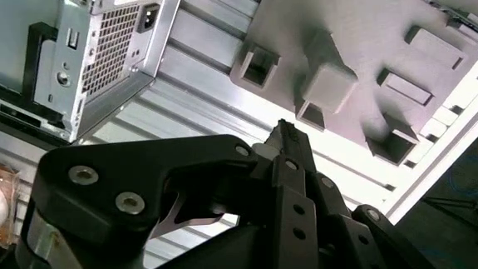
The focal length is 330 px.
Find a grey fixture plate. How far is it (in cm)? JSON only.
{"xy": [368, 18], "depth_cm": 31.3}
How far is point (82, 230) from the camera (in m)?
0.07
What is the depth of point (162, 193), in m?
0.08
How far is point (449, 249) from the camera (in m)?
1.50
